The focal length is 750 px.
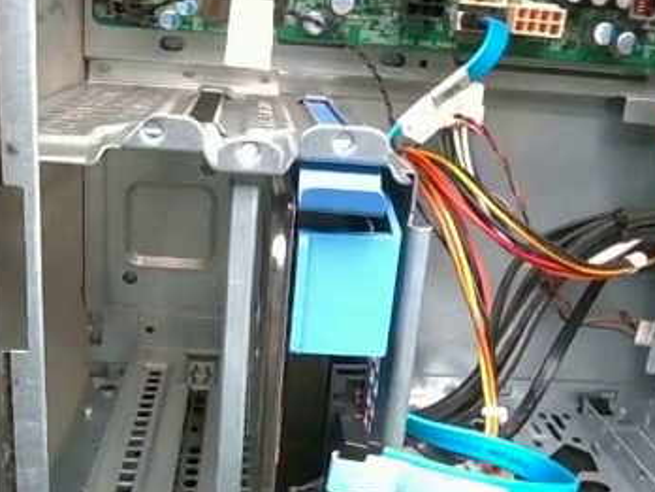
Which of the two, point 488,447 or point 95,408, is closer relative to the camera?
point 488,447

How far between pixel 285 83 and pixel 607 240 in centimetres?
13.0

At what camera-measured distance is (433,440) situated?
228 millimetres

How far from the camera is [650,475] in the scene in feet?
0.906

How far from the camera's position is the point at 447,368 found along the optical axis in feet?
1.092

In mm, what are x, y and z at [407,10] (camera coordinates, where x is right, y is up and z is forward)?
(28, 84, 267)

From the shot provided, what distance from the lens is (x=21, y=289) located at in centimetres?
13.6

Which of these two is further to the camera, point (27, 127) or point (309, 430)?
point (309, 430)

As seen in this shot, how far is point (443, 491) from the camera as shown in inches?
6.42

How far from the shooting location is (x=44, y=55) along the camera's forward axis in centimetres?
21.9

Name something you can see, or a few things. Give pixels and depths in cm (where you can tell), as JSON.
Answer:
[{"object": "coloured wires", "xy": [512, 244]}, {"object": "disk", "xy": [343, 270], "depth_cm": 15.1}]

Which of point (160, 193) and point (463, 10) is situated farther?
point (160, 193)

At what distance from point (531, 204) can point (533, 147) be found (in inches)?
0.93

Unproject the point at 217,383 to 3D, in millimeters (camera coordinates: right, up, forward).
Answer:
(-44, -55, 296)

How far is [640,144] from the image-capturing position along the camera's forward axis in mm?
310

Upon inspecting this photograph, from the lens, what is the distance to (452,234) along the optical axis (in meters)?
0.254

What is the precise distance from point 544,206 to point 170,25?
0.168 metres

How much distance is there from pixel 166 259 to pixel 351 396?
162 mm
